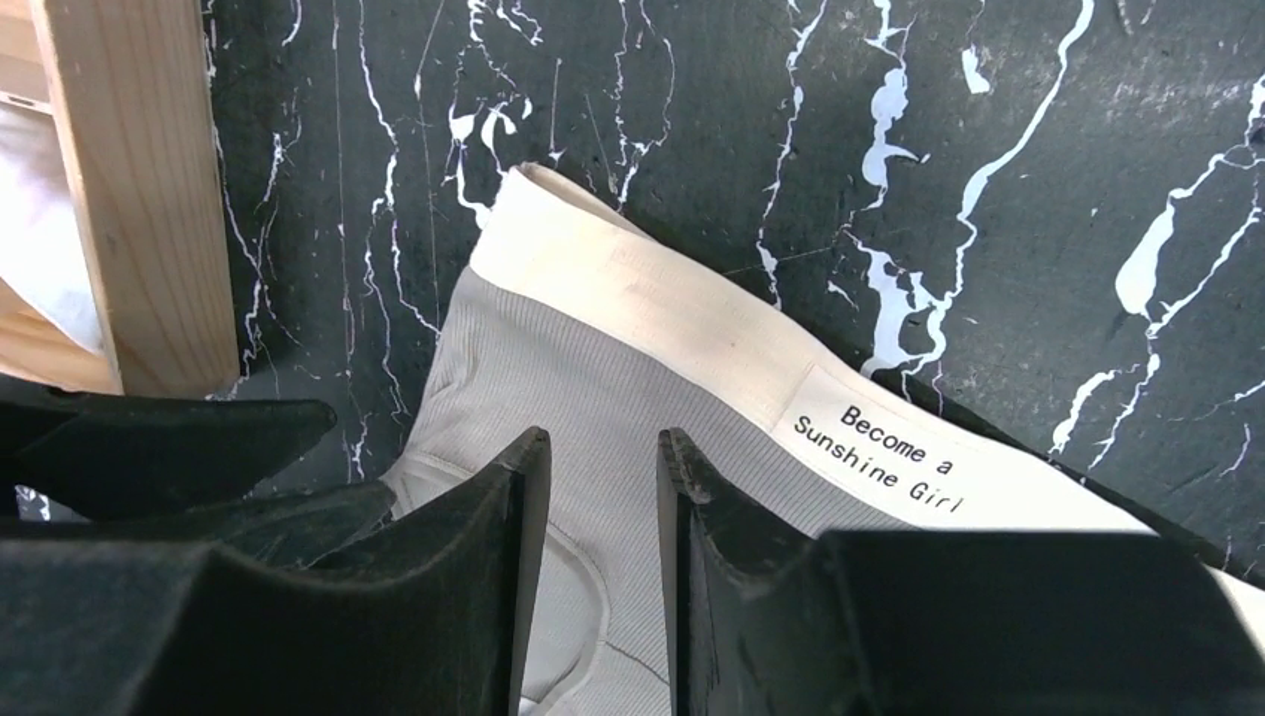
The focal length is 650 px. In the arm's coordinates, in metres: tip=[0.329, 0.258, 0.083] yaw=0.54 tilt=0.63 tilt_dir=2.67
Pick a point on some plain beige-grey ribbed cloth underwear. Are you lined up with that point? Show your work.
Plain beige-grey ribbed cloth underwear: at (607, 346)
Spot straight below the gripper: (678, 356)
Offset right in the picture ≈ -0.027 m
Offset up in the picture ≈ -0.002 m
Picture right, in the arm's axes = (cos(yaw), sin(yaw)) = (cos(0.54), sin(0.54)) = (0.858, 0.514)
Picture up, in the arm's axes = (-sin(yaw), cos(yaw)) = (-0.514, 0.858)
Move = offset right × picture right + offset up × picture up = -0.027 × (0.858, 0.514) + (-0.002) × (-0.514, 0.858) = (-0.022, -0.016) m
Goal = tip + move = (0.329, 0.258) + (-0.022, -0.016) = (0.307, 0.242) m
Distance to move = √((-0.022)² + (-0.016)²) = 0.027 m
Lined up (within 0.02 m)? 0.027 ≥ 0.02, so no
